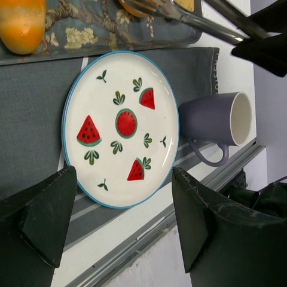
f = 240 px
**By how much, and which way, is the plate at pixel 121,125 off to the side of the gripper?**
The horizontal offset in the image from the tool tip to the plate at pixel 121,125 is 0.009 m to the left.

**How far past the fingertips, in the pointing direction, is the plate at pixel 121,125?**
The forward offset of the plate at pixel 121,125 from the gripper's fingertips along the tool axis is 0.139 m.

